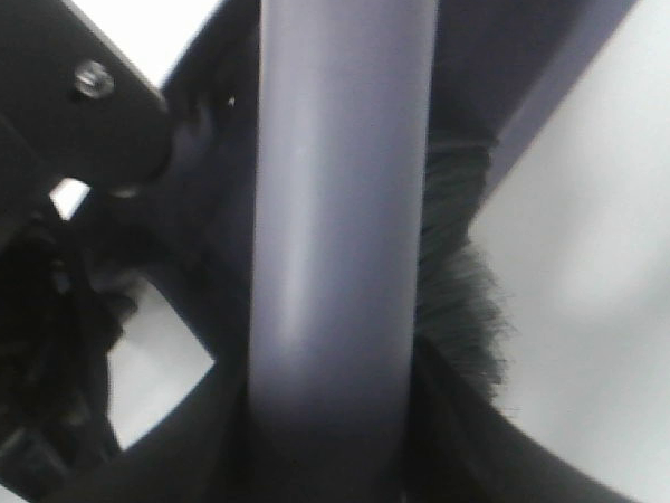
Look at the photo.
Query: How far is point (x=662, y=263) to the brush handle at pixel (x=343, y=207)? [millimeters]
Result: 118 millimeters.
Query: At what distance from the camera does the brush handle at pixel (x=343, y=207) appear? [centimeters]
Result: 8.9 centimeters.
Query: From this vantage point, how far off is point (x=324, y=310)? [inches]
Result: 3.6 inches.
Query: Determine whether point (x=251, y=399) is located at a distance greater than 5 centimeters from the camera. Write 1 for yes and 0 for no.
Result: 1
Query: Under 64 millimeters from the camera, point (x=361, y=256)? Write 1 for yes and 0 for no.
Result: 0
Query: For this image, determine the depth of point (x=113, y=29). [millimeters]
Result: 234 millimeters.
